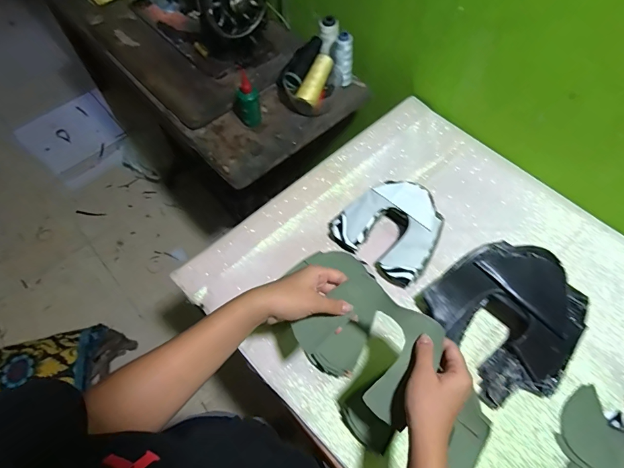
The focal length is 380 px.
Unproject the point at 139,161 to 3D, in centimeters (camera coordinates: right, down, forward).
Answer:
(-73.9, -31.1, 163.1)

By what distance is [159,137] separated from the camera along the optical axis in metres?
1.552

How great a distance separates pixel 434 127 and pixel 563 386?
1.635 feet

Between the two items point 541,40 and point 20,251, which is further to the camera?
point 20,251

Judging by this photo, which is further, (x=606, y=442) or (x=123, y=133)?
(x=123, y=133)

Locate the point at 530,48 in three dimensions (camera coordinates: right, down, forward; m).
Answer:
(0.330, -0.280, 0.574)

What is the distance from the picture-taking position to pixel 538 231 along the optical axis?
652mm

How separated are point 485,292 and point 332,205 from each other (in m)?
0.290

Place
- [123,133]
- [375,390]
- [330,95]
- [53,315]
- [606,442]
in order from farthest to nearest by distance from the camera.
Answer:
[123,133]
[53,315]
[330,95]
[606,442]
[375,390]

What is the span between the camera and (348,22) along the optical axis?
0.846m

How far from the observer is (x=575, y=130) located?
599 millimetres

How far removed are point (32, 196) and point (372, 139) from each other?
62.63 inches

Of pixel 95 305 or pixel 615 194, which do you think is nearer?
pixel 615 194

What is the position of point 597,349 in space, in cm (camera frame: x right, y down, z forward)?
(42.6, 17.1, 56.8)

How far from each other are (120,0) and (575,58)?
3.394 feet

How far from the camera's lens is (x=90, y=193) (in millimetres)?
1635

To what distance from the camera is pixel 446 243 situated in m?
0.647

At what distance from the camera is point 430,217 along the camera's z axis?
2.026ft

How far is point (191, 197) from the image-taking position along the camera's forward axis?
158.4cm

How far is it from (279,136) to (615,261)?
0.650 metres

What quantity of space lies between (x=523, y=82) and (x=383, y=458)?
605 millimetres

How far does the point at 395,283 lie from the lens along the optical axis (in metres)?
0.626

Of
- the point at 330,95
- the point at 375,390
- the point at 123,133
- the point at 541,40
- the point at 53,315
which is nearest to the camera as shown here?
the point at 375,390
